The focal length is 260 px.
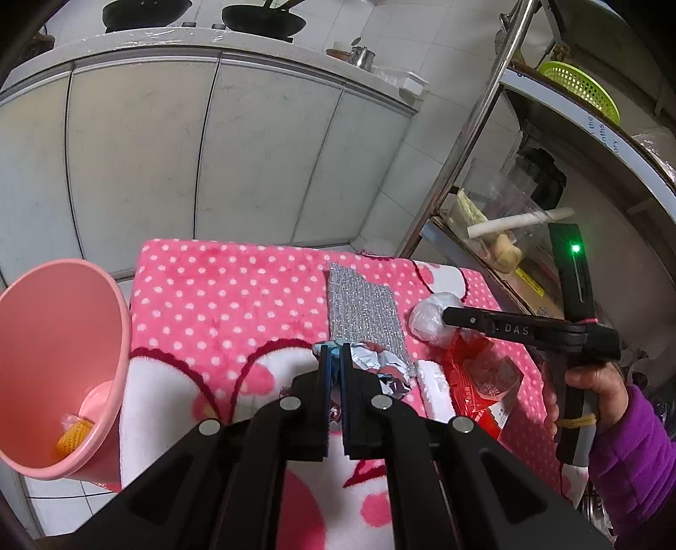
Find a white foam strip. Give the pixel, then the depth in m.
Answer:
(435, 385), 0.223 m

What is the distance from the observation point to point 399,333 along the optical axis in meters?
0.265

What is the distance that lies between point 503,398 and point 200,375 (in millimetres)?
291

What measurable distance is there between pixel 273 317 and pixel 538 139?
0.885 meters

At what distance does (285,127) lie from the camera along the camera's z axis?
0.655m

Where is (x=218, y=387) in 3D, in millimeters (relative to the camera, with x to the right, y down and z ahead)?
(-86, 73, 166)

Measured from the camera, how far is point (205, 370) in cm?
17.1

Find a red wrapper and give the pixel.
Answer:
[478,372]

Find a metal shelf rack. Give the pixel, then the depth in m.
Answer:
[465, 148], 0.420 m

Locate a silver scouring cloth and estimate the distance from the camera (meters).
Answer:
(363, 313), 0.266 meters

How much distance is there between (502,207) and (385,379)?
19.50 inches

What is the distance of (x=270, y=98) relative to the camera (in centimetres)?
55.8

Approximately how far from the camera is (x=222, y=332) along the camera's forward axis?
20.1 cm

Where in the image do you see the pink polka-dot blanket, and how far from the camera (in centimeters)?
(211, 304), 21.5 centimeters

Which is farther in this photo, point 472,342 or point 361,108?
point 361,108

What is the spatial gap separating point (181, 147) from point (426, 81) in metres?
0.838

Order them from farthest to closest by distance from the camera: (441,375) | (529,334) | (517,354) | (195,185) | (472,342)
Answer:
(195,185) → (517,354) → (472,342) → (441,375) → (529,334)

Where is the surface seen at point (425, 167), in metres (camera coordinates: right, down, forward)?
(0.350, -0.472, 0.909)

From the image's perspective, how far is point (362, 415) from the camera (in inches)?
2.98

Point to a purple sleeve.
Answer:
(625,444)

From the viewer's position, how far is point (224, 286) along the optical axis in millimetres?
234

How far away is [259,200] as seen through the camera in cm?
80.1

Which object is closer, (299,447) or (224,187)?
(299,447)
